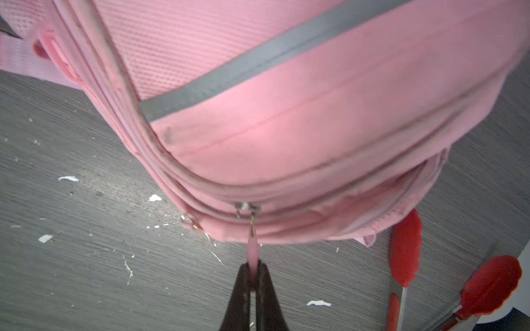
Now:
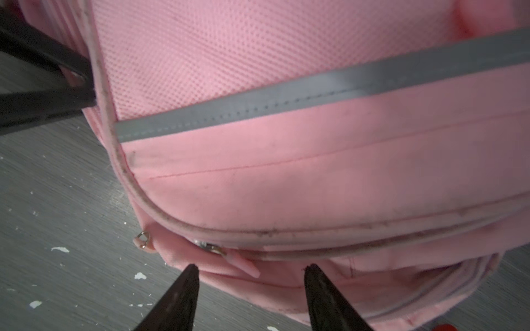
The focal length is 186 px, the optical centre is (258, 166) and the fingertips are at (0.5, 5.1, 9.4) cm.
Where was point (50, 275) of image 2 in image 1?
[59, 206]
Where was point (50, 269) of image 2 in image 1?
[60, 200]
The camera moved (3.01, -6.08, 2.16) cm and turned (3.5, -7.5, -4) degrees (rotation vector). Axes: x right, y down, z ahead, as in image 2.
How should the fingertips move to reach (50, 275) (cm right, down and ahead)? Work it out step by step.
In image 1: (59, 206)
Lens distortion: small
With the camera's turn undone = (59, 206) rotated by (-3.5, 7.5, 4) degrees = (101, 201)
Disparity in y = 201 - 275 = -74 px
Pixels from centre = 201 - 166 = 35 px
Depth = (focal length * move down - pixels from centre * move ahead) / disparity = (186 * (-6.08) - 35 * 2.16) / (-74) = (-1130.88 - 75.6) / (-74) = -1206.48 / (-74) = 16.3 cm
Right of the camera ≈ -18.3 cm
Down from the camera ≈ 8.9 cm
Offset = (right, down, depth) - fingertips = (-18.3, 8.9, 16.3) - (0.5, 5.1, 9.4) = (-18.8, 3.8, 6.9) cm
Between the fingers? no
